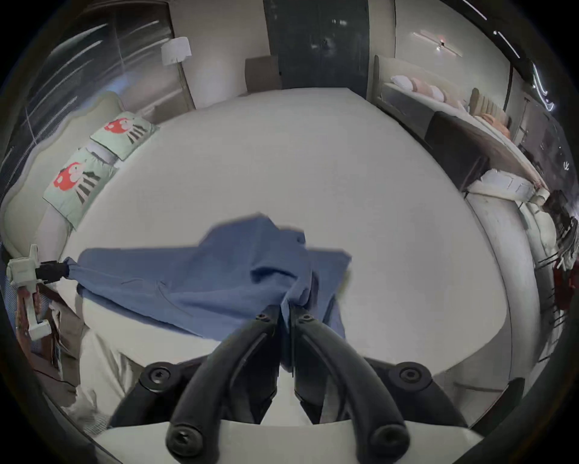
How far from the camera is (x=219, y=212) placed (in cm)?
30.5

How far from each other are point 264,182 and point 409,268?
311 mm

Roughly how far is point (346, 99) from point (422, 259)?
0.953 metres

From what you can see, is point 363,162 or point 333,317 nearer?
point 333,317

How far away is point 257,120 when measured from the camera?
585 millimetres

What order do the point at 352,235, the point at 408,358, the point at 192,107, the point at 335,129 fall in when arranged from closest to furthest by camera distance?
the point at 408,358
the point at 352,235
the point at 335,129
the point at 192,107

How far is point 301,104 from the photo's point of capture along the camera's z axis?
68.8cm

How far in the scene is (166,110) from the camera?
1.476 m

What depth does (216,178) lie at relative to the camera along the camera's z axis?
0.372 m

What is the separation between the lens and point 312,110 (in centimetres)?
61.1

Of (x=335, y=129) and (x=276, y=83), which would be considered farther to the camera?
(x=276, y=83)

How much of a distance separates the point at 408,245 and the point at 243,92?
2.891m

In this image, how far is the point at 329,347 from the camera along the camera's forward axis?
0.065 metres

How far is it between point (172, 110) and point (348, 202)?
2.688 metres

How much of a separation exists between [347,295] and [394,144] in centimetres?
48.5

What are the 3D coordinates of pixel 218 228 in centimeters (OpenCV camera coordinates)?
(-11.5, -0.8, 26.2)

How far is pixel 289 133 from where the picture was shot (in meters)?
0.478

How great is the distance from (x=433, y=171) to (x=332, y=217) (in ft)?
1.195

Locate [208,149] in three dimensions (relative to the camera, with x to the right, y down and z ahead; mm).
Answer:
(-266, -274, 479)

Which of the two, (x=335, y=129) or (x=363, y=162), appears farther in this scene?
(x=335, y=129)

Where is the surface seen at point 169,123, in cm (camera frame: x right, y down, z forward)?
(-91.7, -83.6, 92.6)

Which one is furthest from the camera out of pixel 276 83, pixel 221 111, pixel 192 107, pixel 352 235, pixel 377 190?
pixel 192 107

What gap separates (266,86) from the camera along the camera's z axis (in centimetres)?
136.2
